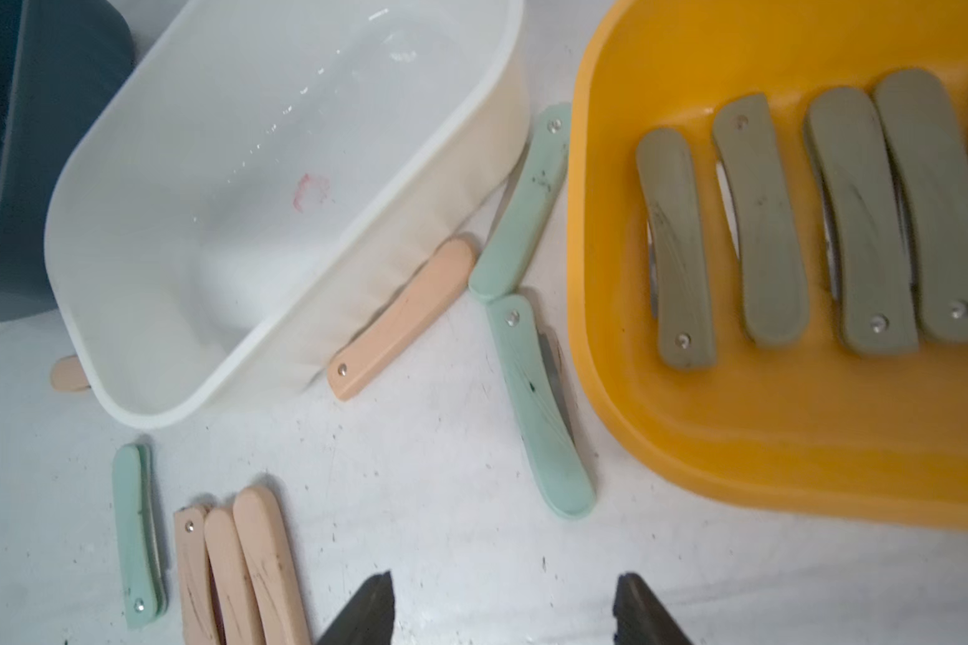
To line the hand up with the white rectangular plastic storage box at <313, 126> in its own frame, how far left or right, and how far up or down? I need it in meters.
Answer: Left: 0.120 meters, up: 0.092 meters
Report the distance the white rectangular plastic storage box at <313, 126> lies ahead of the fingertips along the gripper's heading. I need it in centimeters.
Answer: About 22.7 centimeters
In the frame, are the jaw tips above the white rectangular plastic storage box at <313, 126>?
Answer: No
